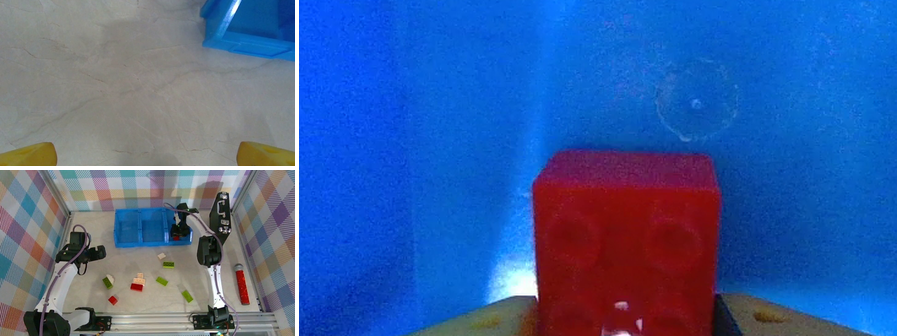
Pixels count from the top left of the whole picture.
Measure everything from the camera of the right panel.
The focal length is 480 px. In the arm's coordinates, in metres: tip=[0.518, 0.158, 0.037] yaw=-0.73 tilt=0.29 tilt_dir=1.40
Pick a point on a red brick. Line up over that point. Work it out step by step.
Red brick: pixel (626, 261)
Going straight down, the gripper lands at: (626, 321)
Gap right in the image ≈ 0.002 m
Gap up in the image ≈ 0.017 m
Image right, in the arm's axes = (cos(yaw), sin(yaw)) = (cos(-0.73), sin(-0.73)) = (0.745, -0.667)
Image up, in the arm's axes = (-sin(yaw), cos(yaw)) = (0.667, 0.745)
Move = gap right × image right + gap up × image up = 0.002 × (0.745, -0.667) + 0.017 × (0.667, 0.745) = (0.013, 0.011) m
Goal = tip + move = (0.518, 0.158) + (0.013, 0.011) = (0.531, 0.169) m
Length of the move = √(0.013² + 0.011²) = 0.017 m
Lined up already (within 0.02 m)? 0.017 < 0.02, so yes
